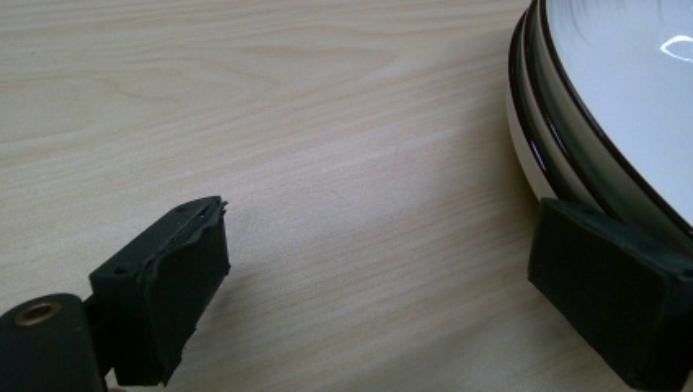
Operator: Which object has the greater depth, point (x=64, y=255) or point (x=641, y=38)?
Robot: Point (x=641, y=38), I'd say.
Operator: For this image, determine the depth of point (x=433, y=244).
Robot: 11.9 centimetres, roughly.
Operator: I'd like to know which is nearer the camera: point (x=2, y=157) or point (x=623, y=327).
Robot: That would be point (x=623, y=327).
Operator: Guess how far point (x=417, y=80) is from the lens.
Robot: Point (x=417, y=80) sits about 15.8 centimetres away.
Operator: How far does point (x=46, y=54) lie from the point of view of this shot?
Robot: About 14.3 centimetres from the camera.
